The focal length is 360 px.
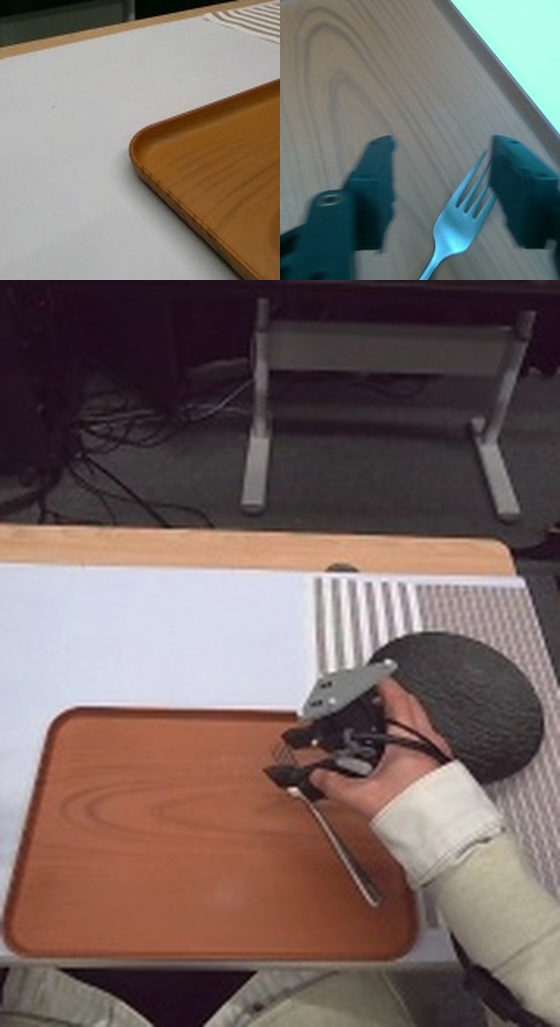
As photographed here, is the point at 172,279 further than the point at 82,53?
No

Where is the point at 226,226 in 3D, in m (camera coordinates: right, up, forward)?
(0.045, -0.045, 0.192)

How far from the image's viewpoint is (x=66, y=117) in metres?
0.29

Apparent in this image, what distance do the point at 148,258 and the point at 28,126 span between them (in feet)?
0.50

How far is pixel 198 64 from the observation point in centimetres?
38.6

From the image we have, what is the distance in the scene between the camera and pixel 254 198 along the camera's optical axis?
0.685 ft

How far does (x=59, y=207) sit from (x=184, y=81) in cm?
19.7

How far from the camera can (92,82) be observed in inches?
13.63

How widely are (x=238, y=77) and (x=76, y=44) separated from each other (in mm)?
205

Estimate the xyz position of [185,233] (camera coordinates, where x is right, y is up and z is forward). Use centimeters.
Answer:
(2.4, -4.9, 19.0)

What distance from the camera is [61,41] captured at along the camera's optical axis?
0.49m

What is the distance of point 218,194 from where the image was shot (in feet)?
0.69

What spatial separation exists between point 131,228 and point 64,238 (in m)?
0.04

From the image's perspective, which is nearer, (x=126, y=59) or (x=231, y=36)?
(x=126, y=59)

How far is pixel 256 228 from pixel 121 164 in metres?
0.09

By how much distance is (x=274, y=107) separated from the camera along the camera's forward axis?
299 millimetres

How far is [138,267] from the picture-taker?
172 millimetres

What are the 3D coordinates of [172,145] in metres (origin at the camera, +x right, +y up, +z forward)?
(0.023, -0.003, 0.254)

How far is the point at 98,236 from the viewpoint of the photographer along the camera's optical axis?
0.19m

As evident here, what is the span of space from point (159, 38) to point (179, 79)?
0.430ft

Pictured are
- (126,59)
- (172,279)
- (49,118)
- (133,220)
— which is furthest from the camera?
(126,59)

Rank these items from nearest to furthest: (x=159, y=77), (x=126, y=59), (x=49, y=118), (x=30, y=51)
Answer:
(x=49, y=118) < (x=159, y=77) < (x=126, y=59) < (x=30, y=51)

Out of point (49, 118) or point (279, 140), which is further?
point (49, 118)
